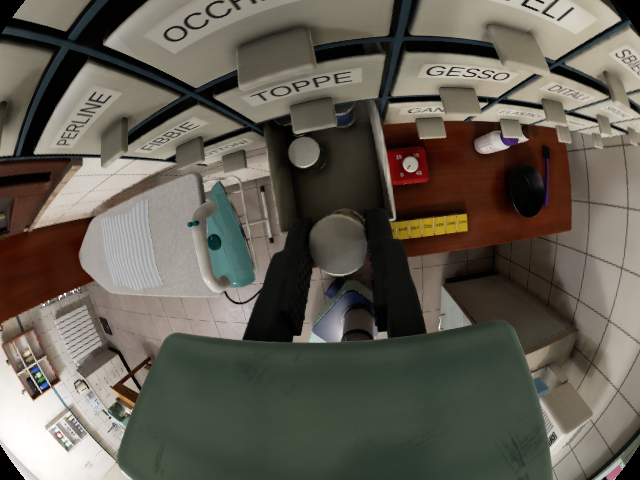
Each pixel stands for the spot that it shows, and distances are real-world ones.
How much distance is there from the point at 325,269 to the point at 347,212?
0.153 feet

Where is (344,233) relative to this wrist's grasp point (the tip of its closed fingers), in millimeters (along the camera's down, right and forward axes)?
(15, -1, -34)

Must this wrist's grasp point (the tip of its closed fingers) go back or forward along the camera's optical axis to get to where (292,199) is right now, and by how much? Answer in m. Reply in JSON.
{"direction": "forward", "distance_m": 0.098}

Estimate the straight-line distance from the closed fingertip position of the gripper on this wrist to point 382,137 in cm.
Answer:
7.7

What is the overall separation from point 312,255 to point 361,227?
0.083 ft

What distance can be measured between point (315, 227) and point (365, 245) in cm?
2.3

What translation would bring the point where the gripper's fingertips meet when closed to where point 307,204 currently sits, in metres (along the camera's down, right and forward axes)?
(-0.020, -0.025, 0.106)

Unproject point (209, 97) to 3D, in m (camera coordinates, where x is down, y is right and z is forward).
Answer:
(-0.082, -0.063, 0.103)

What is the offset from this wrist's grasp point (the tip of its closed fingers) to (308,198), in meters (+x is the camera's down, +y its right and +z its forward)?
(-0.026, -0.024, 0.105)

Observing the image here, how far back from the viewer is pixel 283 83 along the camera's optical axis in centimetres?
10.4

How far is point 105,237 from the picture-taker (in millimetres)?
691

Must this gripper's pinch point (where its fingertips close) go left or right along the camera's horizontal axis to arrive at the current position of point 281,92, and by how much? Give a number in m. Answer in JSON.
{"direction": "left", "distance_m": 0.035}

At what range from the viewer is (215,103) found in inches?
4.31

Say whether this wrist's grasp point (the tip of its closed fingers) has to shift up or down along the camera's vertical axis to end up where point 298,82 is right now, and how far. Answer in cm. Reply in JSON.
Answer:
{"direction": "up", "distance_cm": 7.0}

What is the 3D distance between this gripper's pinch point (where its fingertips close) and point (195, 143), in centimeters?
12.7

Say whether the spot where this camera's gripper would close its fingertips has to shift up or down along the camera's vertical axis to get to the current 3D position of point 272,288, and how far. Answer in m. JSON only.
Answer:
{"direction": "down", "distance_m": 0.035}

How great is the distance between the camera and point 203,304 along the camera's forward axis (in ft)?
5.67

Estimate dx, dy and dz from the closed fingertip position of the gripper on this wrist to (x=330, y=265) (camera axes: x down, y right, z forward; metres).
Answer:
(0.029, -0.007, -0.030)

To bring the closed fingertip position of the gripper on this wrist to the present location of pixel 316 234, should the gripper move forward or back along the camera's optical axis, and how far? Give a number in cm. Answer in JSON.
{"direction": "back", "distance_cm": 3.2}

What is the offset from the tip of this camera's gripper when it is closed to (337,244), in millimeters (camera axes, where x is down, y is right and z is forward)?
(20, -4, -33)
